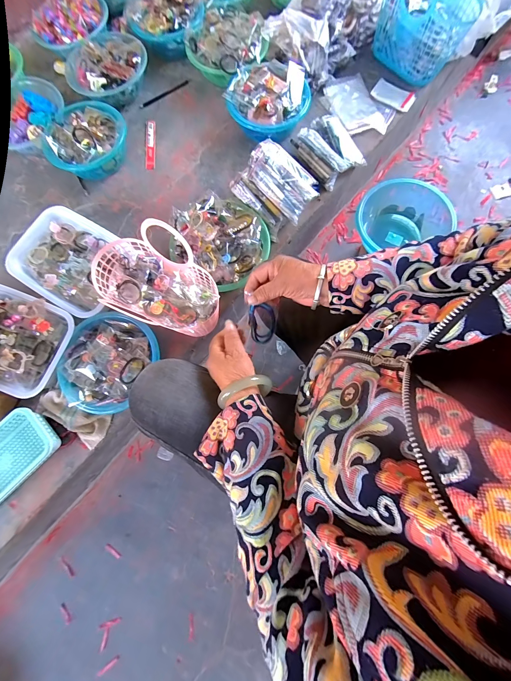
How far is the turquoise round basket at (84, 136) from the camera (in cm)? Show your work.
Edge pixels: (41, 141), (126, 141)
Actual size ≈ 24.0 cm
Apparent size = 126 − 41 = 85 px
Focal length ≈ 280 px
Depth = focal length × actual size / apparent size = 280 × 24.0 / 85 = 79.1 cm
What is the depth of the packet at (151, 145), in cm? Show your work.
Edge pixels: (150, 120), (150, 170)
Actual size ≈ 14.8 cm
Apparent size = 170 − 120 = 50 px
Depth = focal length × actual size / apparent size = 280 × 14.8 / 50 = 82.9 cm
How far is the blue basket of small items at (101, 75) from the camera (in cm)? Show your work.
Edge pixels: (65, 65), (147, 65)
Actual size ≈ 25.2 cm
Apparent size = 147 − 65 = 82 px
Depth = focal length × actual size / apparent size = 280 × 25.2 / 82 = 86.0 cm
